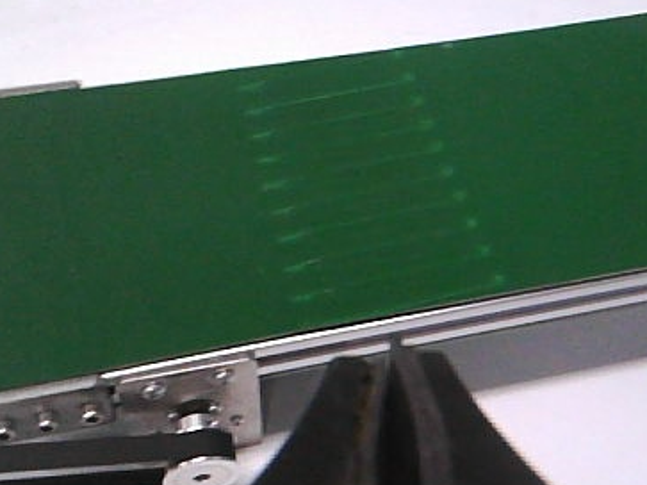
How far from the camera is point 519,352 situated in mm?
395

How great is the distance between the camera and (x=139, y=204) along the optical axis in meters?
0.361

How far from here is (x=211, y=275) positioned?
0.339 m

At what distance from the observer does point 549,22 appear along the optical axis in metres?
0.539

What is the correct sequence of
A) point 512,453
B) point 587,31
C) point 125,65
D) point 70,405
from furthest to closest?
point 125,65 → point 587,31 → point 70,405 → point 512,453

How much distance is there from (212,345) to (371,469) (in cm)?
23.0

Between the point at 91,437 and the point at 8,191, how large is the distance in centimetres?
10.8

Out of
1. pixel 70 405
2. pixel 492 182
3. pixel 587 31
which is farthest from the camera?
pixel 587 31

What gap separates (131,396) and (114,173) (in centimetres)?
10.0

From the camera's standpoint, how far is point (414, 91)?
40.2cm

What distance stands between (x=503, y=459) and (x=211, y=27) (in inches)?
18.96

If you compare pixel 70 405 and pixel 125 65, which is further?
pixel 125 65

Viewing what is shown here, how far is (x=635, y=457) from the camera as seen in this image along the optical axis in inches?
14.31

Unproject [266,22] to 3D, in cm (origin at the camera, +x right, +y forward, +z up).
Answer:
(-3.5, 54.1, 13.6)

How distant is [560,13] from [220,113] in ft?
0.861

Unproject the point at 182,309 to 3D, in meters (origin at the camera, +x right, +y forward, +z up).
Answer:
(-0.052, 0.329, -0.025)

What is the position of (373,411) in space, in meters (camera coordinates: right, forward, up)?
(0.006, 0.105, -0.020)

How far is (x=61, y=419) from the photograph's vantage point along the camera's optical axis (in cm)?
31.7

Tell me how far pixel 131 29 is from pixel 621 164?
310 mm

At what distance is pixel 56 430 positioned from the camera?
1.041 ft

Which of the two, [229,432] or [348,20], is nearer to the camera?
[229,432]

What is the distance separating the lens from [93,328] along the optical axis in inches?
12.78

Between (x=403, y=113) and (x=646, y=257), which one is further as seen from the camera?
(x=403, y=113)
